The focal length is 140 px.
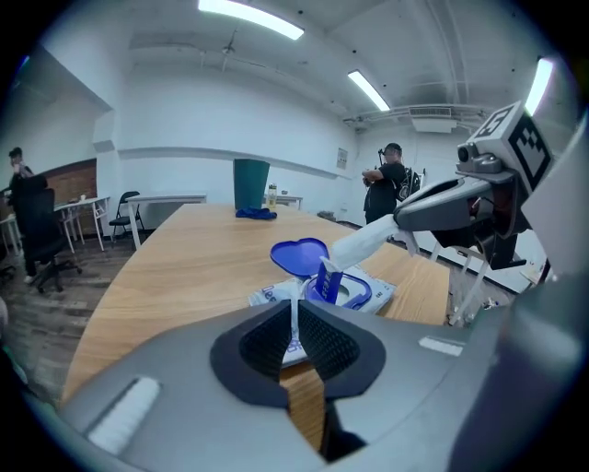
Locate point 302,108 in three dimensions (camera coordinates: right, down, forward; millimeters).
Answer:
(210, -2792, 2499)

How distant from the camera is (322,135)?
9.969 feet

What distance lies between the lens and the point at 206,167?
210.8 centimetres

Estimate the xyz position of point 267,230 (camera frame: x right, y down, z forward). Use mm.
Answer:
(-90, -5, 483)

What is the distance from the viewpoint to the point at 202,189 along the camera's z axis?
86.70 inches

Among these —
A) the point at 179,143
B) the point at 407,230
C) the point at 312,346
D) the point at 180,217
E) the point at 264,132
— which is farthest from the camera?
the point at 264,132

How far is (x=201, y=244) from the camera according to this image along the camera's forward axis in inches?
12.26

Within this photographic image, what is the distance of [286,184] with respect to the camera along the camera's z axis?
121.56 inches

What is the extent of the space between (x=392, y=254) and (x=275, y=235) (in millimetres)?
387

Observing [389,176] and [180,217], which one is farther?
[389,176]

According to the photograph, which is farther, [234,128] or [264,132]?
[264,132]

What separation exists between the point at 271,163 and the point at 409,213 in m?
3.038

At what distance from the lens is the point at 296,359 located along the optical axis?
0.098 metres

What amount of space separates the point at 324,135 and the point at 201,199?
323.1cm

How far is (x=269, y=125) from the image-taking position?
7.641ft

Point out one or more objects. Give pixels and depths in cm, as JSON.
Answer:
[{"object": "wipe", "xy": [368, 242], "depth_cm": 14.0}]

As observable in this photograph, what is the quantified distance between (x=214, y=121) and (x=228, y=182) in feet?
3.770

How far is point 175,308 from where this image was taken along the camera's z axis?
0.134 m
